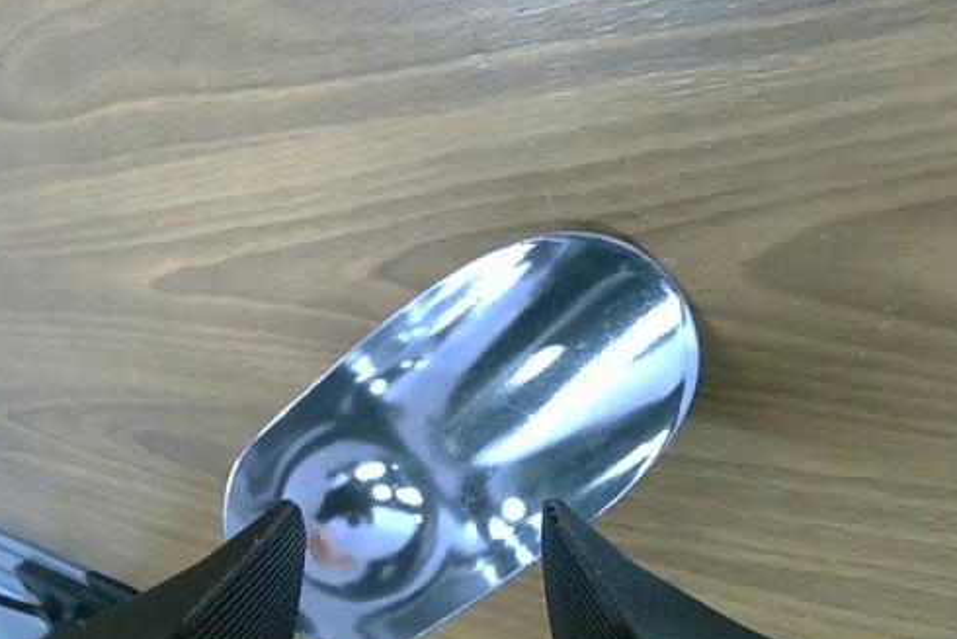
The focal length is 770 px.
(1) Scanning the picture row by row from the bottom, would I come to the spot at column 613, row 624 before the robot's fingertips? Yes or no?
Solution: yes
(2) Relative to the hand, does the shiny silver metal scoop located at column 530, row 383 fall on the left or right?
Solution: right
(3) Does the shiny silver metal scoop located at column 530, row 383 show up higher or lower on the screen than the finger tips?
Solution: higher
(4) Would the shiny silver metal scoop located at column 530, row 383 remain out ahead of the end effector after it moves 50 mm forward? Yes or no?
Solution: no
